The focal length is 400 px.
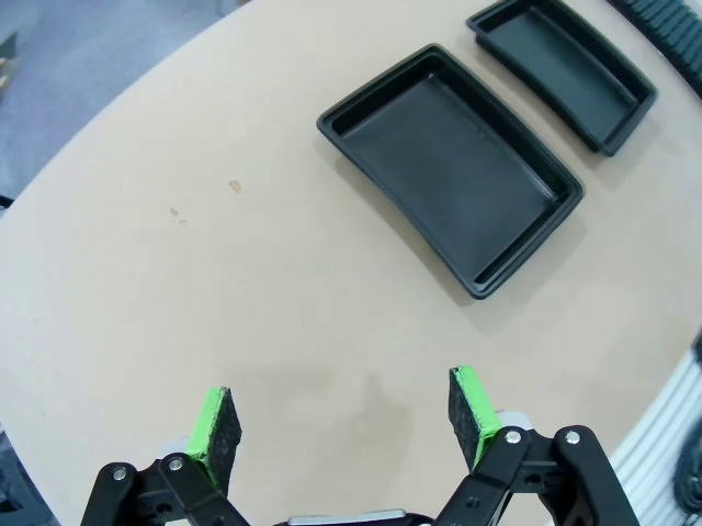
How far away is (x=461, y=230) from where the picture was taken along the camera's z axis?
0.311 m

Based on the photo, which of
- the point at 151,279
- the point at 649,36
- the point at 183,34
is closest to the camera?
the point at 151,279

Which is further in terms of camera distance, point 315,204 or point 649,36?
point 649,36

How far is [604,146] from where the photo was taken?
301mm

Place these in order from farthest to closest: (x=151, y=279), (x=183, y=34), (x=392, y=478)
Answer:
(x=183, y=34)
(x=151, y=279)
(x=392, y=478)

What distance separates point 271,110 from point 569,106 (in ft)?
0.959

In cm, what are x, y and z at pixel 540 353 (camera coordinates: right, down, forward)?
(15.5, 6.9, 29.4)

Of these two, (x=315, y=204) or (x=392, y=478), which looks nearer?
(x=392, y=478)

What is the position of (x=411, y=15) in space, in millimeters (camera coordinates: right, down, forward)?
(65, -267, 357)

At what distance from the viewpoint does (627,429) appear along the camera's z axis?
0.279 m

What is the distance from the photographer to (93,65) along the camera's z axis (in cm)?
140.3

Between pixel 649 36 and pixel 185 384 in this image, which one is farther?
pixel 649 36

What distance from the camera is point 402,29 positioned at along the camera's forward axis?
1.159 feet

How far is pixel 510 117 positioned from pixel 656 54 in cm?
32.0

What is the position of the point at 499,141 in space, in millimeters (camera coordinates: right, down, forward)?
(133, -113, 325)

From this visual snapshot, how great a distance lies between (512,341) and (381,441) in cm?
13.0

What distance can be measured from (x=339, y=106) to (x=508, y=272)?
0.600 feet

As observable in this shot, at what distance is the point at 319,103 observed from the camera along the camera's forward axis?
1.102 feet

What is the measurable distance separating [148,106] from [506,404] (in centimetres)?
42.8

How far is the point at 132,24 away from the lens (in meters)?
1.446

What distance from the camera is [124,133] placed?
33.5 centimetres

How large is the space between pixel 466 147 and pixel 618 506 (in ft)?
1.015

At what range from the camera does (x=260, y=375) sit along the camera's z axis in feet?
0.959
